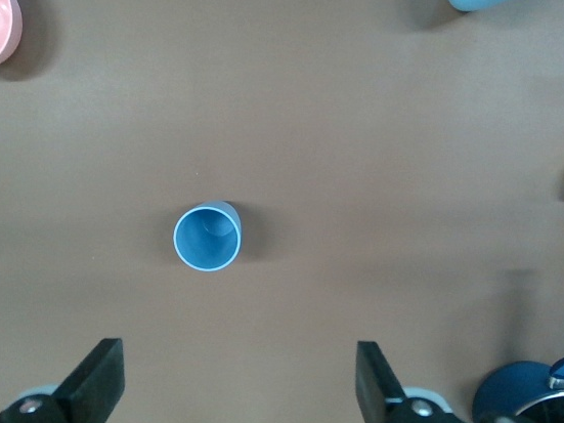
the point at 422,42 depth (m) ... 0.522
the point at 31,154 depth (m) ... 0.544
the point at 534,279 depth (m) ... 0.591
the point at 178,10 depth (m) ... 0.509
